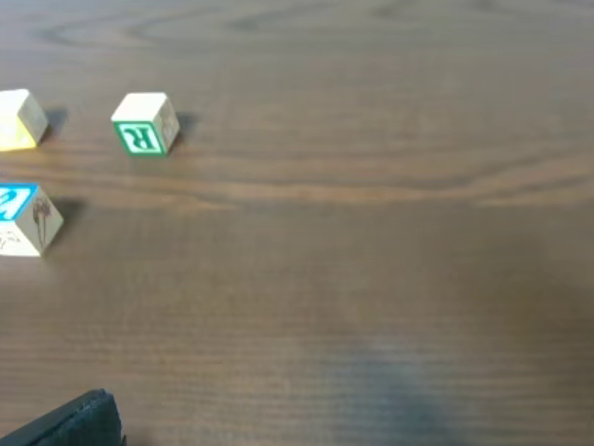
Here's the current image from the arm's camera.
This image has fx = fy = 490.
up/down move to align with the block at (x=11, y=115) (tool frame) - 0.6 inches up.
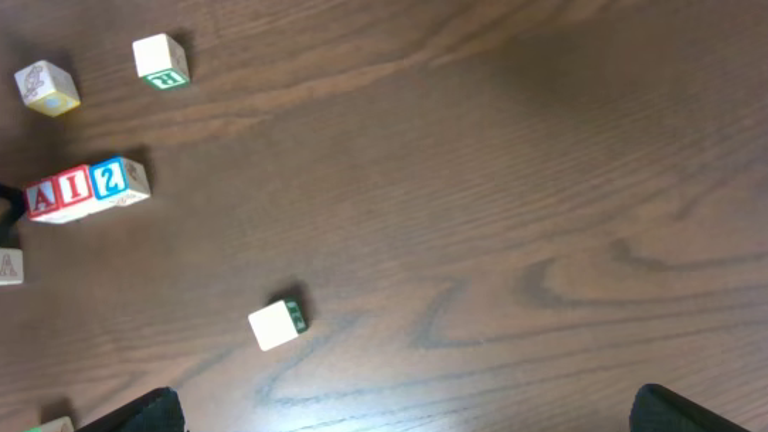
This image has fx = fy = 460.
up/down move to align with the block at (x=50, y=94) (tool frame) - 1.3 inches up.
